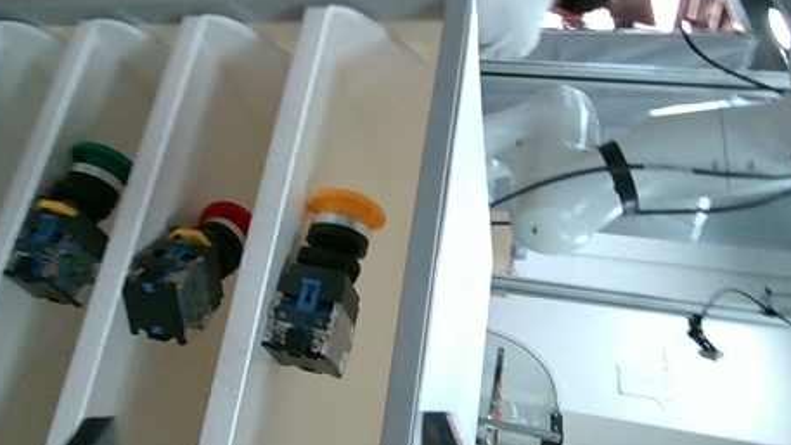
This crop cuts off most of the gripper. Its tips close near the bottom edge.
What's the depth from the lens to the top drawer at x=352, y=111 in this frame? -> Maybe 13.8 inches.
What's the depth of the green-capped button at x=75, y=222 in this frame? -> Maybe 12.6 inches.
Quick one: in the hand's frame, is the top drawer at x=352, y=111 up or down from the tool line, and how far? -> The TCP, moving up or down in the tool frame to center on the top drawer at x=352, y=111, needs to go 3.4 inches up.
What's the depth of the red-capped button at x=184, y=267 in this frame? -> Maybe 11.5 inches.
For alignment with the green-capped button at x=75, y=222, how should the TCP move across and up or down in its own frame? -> Move 4.1 inches to the left and 1.3 inches up.
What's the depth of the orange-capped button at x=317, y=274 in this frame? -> Maybe 11.4 inches.
